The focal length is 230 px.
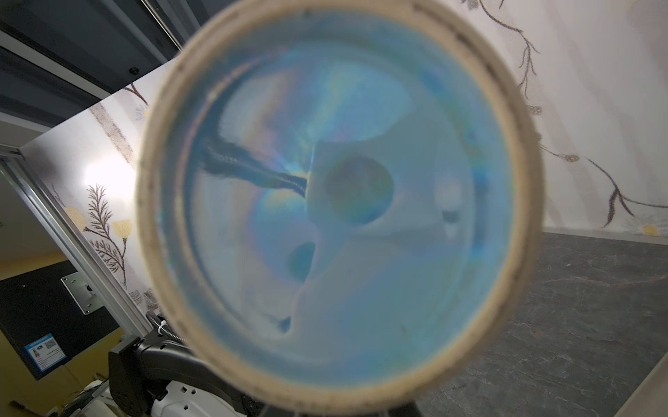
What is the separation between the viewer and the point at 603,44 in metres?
0.395

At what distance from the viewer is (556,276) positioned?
50.8 centimetres

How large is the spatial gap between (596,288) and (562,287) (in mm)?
51

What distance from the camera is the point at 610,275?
0.441 m

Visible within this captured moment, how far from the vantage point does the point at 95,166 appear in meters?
0.616

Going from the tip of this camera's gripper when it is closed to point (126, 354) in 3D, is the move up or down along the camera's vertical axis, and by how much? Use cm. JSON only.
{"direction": "down", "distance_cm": 14.3}

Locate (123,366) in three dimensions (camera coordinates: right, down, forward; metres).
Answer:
(-0.291, 0.206, 0.312)

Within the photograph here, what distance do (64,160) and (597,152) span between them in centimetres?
124.7

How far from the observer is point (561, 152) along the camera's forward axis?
1.783 feet

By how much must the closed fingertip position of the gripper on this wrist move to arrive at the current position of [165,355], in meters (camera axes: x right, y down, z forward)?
(-0.235, 0.143, 0.219)

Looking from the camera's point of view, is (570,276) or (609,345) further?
(570,276)

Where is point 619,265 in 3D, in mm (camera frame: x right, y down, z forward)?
(523, 117, 446)

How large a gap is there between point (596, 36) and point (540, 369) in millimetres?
532

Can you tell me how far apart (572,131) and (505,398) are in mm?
509

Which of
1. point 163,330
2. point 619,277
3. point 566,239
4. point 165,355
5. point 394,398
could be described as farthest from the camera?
point 566,239

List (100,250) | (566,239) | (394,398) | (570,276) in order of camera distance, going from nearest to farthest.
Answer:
(394,398), (570,276), (566,239), (100,250)

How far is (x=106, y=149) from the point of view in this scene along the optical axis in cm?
62.0

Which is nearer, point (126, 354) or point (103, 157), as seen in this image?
point (126, 354)

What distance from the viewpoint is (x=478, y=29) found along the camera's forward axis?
54.9 centimetres

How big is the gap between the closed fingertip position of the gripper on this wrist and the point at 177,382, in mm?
389

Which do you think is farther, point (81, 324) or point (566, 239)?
point (81, 324)

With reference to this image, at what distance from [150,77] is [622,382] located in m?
1.095

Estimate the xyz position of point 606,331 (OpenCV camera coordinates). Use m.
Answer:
(0.417, 0.195, 0.372)

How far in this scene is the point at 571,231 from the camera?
0.600 meters

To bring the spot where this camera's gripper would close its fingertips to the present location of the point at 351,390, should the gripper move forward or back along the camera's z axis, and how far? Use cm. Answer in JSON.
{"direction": "back", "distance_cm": 2.9}

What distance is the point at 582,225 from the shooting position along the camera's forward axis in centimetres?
58.9

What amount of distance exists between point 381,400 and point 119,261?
82.9 cm
